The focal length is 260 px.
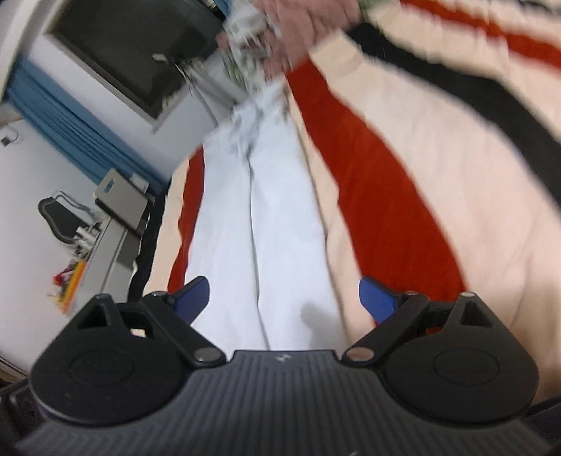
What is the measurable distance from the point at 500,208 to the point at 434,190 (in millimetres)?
68

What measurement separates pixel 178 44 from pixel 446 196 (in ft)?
6.49

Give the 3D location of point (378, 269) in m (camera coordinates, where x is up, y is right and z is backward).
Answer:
(-0.045, 0.081, -0.214)

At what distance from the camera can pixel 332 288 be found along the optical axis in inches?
8.90

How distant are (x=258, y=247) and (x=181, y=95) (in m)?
1.75

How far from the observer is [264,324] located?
25.4 cm

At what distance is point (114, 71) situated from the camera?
1457 mm

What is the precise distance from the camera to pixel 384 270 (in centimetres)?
21.0

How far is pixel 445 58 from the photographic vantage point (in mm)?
291

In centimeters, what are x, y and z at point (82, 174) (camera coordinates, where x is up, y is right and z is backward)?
(36.5, -172.6, -171.7)

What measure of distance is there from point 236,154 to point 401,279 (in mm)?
453

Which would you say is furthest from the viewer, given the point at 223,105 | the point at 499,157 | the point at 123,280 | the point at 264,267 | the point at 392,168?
the point at 223,105

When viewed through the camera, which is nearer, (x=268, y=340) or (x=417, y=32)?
(x=268, y=340)

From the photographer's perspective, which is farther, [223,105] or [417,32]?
[223,105]

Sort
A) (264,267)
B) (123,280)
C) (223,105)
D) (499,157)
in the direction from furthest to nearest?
(223,105), (123,280), (264,267), (499,157)

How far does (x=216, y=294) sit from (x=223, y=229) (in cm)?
11.8

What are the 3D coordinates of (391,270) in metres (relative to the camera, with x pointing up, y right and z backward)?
(-0.045, 0.090, -0.206)

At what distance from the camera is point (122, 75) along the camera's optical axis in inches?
58.93

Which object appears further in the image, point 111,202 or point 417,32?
point 111,202

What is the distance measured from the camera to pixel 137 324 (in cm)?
7.7

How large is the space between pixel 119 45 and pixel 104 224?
4.427 ft

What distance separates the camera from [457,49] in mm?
287

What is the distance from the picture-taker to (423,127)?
0.27 m
